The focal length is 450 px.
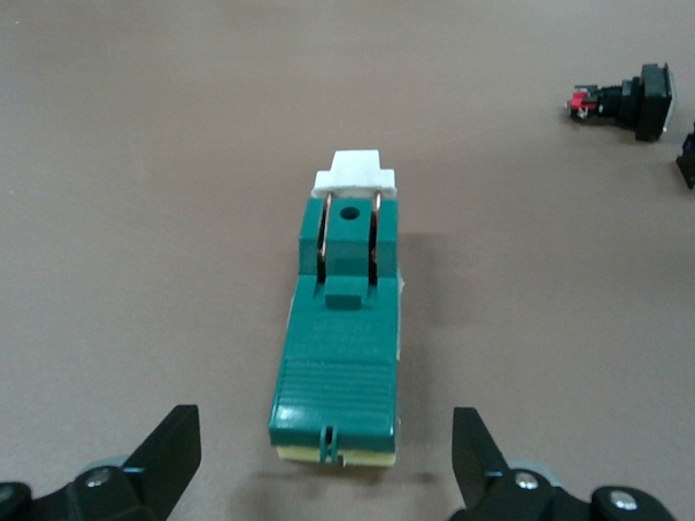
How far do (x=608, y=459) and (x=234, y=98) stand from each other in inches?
14.07

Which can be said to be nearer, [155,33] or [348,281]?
[348,281]

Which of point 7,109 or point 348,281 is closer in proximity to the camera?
point 348,281

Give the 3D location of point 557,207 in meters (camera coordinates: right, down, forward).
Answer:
(0.124, -0.032, 0.261)

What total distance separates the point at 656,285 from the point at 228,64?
39.5 cm

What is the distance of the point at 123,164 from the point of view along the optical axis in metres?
0.316

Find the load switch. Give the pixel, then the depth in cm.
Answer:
[340, 331], 17.2 cm

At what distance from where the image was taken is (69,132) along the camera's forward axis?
1.153 feet

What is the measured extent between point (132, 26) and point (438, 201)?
45.5cm

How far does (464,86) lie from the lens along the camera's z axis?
372mm

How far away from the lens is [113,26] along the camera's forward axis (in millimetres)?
519

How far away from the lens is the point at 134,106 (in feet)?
1.238

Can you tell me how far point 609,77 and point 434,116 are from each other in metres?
0.164

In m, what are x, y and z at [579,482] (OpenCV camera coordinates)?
(0.083, 0.080, 0.156)

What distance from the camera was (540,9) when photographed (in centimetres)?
49.0

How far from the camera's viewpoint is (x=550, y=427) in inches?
6.73

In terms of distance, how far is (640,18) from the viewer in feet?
1.499
